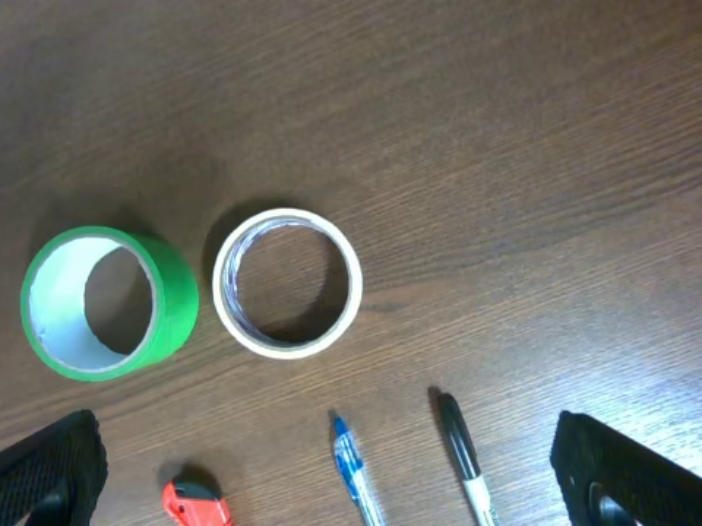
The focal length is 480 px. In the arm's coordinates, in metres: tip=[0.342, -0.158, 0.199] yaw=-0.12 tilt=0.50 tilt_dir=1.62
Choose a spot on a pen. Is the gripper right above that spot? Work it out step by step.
Pen: at (451, 417)
Spot straight below the gripper: (364, 336)
Offset right in the picture ~ 0.052 m
Offset up in the picture ~ -0.048 m
Picture right, in the arm's axes = (cos(yaw), sin(yaw)) = (cos(-0.12), sin(-0.12)) = (0.993, -0.120)
Picture up, in the arm's axes = (-sin(yaw), cos(yaw)) = (0.120, 0.993)
Move = offset right * picture right + offset up * picture up = 0.052 * (0.993, -0.120) + (-0.048) * (0.120, 0.993) = (0.046, -0.054) m
Goal = tip + move = (0.342, -0.158) + (0.046, -0.054) = (0.388, -0.212) m
Length of the move = sqrt(0.046**2 + (-0.054)**2) = 0.071 m
Lined up (within 0.02 m)? 0.071 >= 0.02, so no
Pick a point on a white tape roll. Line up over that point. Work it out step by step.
White tape roll: at (280, 218)
Spot straight below the gripper: (364, 336)
Offset right in the picture ~ -0.051 m
Offset up in the picture ~ 0.072 m
Picture right, in the arm's axes = (cos(yaw), sin(yaw)) = (cos(-0.12), sin(-0.12)) = (0.993, -0.120)
Picture up, in the arm's axes = (-sin(yaw), cos(yaw)) = (0.120, 0.993)
Move = offset right * picture right + offset up * picture up = -0.051 * (0.993, -0.120) + 0.072 * (0.120, 0.993) = (-0.042, 0.078) m
Goal = tip + move = (0.342, -0.158) + (-0.042, 0.078) = (0.300, -0.080) m
Length of the move = sqrt((-0.042)**2 + 0.078**2) = 0.089 m
Lined up before the move (within 0.02 m)? 0.089 >= 0.02, so no
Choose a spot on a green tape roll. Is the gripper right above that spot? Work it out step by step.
Green tape roll: at (68, 345)
Spot straight below the gripper: (364, 336)
Offset right in the picture ~ -0.183 m
Offset up in the picture ~ -0.006 m
Picture right, in the arm's axes = (cos(yaw), sin(yaw)) = (cos(-0.12), sin(-0.12)) = (0.993, -0.120)
Picture up, in the arm's axes = (-sin(yaw), cos(yaw)) = (0.120, 0.993)
Move = offset right * picture right + offset up * picture up = -0.183 * (0.993, -0.120) + (-0.006) * (0.120, 0.993) = (-0.182, 0.016) m
Goal = tip + move = (0.342, -0.158) + (-0.182, 0.016) = (0.160, -0.142) m
Length of the move = sqrt((-0.182)**2 + 0.016**2) = 0.183 m
Lined up (within 0.02 m)? 0.183 >= 0.02, so no
